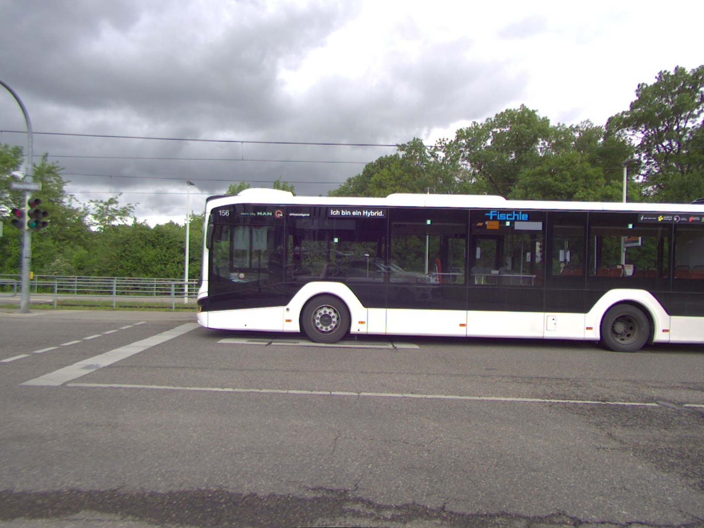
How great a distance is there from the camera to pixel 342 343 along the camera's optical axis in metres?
8.61

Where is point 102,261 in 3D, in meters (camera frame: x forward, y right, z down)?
(28.75, -16.85, -0.19)

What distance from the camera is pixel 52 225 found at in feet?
99.7

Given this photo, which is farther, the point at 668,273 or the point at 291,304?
the point at 668,273

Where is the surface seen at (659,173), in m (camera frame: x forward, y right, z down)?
(57.35, 39.68, -11.23)

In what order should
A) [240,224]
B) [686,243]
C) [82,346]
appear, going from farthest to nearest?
[686,243] > [240,224] > [82,346]

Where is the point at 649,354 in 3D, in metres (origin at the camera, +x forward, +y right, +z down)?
(8.28, 5.57, 1.63)

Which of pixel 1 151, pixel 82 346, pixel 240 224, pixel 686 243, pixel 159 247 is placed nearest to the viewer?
pixel 82 346

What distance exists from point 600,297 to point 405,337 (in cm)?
394

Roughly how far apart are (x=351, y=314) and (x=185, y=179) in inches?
510

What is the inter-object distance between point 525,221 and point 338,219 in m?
3.73

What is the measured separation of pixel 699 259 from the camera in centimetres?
904

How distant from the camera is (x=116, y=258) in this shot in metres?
28.3

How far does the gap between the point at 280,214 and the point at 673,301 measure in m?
7.98

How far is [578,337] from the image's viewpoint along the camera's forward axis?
8941 mm

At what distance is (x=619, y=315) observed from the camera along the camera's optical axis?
9.09 m

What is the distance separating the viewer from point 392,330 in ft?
28.8

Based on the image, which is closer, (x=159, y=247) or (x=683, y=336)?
(x=683, y=336)

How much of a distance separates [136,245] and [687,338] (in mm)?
28444

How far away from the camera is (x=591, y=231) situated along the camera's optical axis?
35.5 ft

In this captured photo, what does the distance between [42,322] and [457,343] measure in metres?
9.78

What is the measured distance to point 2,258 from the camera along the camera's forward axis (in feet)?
92.6

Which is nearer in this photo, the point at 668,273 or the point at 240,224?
the point at 240,224
